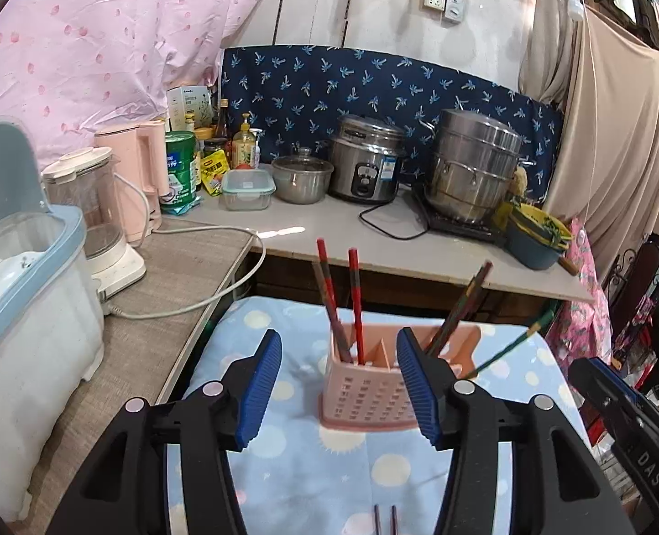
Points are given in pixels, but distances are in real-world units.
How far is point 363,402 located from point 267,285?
548mm

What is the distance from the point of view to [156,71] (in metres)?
0.544

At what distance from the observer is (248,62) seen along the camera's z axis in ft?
2.761

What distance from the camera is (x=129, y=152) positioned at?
0.398 m

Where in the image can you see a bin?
(22, 292)

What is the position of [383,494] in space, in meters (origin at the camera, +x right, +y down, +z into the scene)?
(0.062, 0.272, 0.249)

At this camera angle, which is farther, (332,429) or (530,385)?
(530,385)

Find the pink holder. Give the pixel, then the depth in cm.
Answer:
(373, 392), 27.5 cm

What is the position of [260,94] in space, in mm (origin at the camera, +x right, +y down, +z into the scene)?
(-276, -678, 928)

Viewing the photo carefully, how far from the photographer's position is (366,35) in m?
0.828

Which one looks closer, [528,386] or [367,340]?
[367,340]

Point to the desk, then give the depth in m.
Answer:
(291, 466), 0.273 m

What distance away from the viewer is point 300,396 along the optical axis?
0.361 meters

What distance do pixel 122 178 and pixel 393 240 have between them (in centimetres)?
62.5

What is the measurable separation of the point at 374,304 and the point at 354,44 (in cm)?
100.8

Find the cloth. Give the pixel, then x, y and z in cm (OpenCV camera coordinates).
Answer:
(318,480), at (-1.5, 25.3, 26.2)

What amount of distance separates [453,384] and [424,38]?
1.257 m

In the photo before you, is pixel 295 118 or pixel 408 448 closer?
pixel 408 448

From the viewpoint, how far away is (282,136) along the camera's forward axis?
104.8cm

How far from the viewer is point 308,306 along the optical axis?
1.699 feet

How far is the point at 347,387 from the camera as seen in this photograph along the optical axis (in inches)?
10.79
